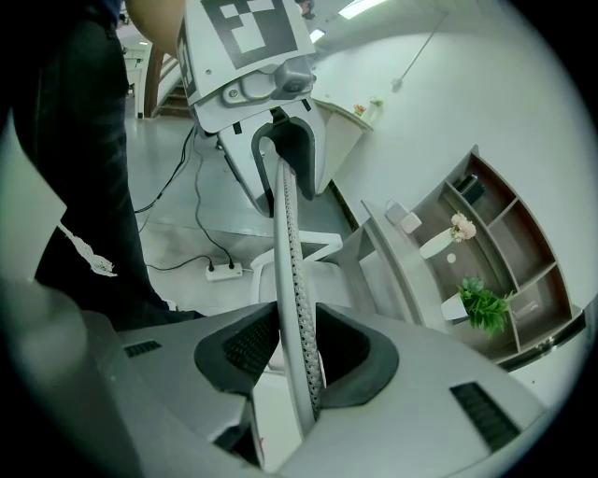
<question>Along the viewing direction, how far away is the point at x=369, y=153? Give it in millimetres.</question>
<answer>About 1086 millimetres</answer>
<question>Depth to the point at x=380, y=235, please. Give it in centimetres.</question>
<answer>About 53.9 centimetres</answer>
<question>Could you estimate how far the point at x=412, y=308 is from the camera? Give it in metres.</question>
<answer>About 0.374 metres</answer>
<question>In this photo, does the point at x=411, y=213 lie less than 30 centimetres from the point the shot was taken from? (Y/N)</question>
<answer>N</answer>
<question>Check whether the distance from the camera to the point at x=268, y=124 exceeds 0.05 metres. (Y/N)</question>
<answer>Y</answer>
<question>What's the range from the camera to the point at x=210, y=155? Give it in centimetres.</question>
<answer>About 99.6 centimetres</answer>
